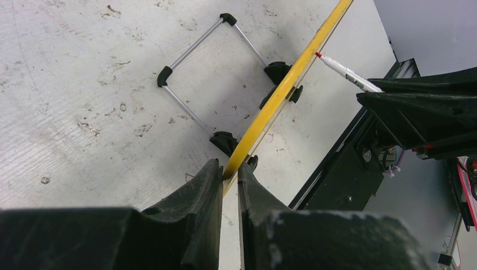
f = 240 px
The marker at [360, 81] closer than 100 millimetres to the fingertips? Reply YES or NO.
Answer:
NO
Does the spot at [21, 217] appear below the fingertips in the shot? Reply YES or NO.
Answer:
YES
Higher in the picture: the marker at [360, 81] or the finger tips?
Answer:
the marker at [360, 81]
